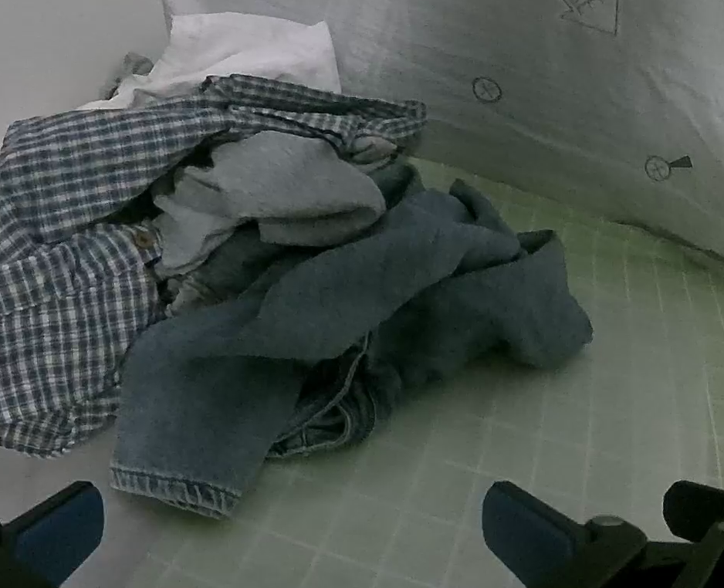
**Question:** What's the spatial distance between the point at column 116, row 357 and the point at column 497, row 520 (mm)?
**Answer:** Straight line: 285 mm.

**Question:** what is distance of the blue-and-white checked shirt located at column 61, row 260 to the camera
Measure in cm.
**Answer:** Roughly 30 cm from the viewpoint.

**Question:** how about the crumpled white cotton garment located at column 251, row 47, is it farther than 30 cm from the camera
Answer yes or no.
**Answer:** Yes

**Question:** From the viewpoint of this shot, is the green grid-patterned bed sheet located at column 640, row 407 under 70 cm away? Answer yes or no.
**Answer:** Yes

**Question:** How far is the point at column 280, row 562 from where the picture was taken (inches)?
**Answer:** Its depth is about 12 in.

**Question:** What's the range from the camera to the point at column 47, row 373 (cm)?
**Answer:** Depth: 30 cm.

